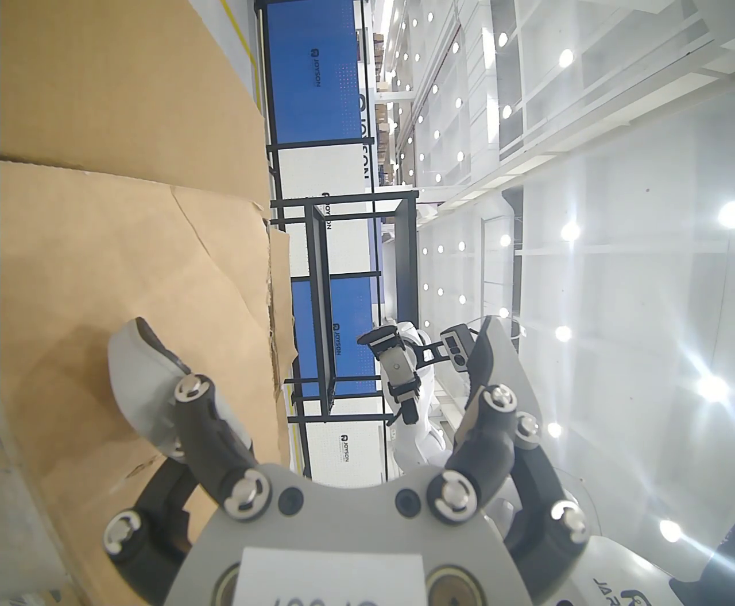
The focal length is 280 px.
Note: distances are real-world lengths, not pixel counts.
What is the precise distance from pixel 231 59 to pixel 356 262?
2116mm

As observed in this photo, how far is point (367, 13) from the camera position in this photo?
8.724ft

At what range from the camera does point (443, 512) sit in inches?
2.06

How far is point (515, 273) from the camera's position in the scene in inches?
189.96

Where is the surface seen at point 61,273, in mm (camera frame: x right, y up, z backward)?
(-101, 12, -89)

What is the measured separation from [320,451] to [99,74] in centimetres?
396.3

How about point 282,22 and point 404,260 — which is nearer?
point 404,260

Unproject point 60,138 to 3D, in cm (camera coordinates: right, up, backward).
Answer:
(-9.9, 5.8, -8.3)

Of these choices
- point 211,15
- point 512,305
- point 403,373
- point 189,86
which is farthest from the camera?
point 512,305

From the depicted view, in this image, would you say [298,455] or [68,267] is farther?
[298,455]

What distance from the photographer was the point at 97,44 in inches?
3.63

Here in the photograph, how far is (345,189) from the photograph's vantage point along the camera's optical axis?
9.882ft

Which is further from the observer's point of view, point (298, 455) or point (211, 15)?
point (298, 455)

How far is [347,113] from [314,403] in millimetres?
3388

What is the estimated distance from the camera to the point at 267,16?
2629 mm

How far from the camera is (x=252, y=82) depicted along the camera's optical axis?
2.546 m

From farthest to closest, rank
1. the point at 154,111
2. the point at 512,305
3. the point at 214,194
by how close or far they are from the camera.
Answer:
the point at 512,305 → the point at 214,194 → the point at 154,111

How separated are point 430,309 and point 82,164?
6737mm

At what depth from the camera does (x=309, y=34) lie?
2.668 metres

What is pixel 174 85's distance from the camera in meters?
0.144

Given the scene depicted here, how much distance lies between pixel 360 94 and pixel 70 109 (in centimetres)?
348.7

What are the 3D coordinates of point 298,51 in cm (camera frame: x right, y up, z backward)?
(-54.1, 265.5, -270.2)

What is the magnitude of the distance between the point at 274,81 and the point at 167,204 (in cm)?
356.2
